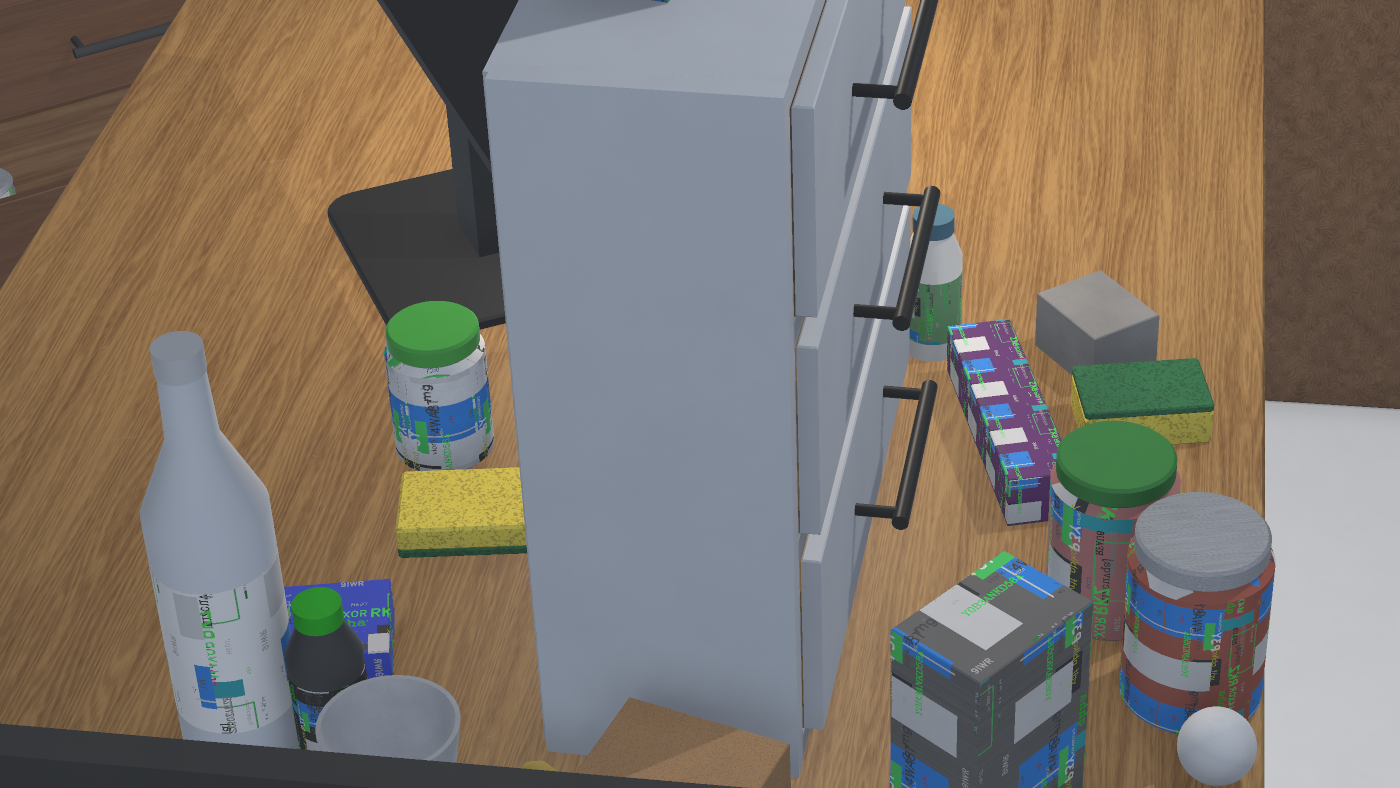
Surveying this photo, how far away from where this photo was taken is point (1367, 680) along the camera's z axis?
2.83 metres

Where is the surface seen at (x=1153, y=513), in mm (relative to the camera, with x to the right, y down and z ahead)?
(275, 72, 1722)

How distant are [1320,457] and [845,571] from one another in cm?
146.6

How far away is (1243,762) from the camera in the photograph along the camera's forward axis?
169.1 cm

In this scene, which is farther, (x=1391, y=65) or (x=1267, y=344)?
(x=1267, y=344)

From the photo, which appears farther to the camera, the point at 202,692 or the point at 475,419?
the point at 475,419

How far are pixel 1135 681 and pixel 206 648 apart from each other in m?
0.56

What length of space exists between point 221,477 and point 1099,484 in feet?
1.76

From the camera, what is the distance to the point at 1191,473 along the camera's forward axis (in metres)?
1.97

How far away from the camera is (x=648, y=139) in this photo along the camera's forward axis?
1.49 m

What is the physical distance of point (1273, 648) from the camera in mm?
2873

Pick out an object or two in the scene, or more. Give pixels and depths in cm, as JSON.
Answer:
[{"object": "jar", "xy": [1196, 609], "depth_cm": 168.6}, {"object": "ball", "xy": [1217, 746], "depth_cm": 168.7}]

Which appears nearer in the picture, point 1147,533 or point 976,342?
point 1147,533

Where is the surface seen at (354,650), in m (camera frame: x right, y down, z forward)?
(-0.208, 0.154, 1.708)

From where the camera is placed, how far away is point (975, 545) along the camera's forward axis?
191.1 cm

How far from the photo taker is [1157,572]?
5.547ft

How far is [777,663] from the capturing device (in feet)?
5.52

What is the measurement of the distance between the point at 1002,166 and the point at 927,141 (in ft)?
0.24
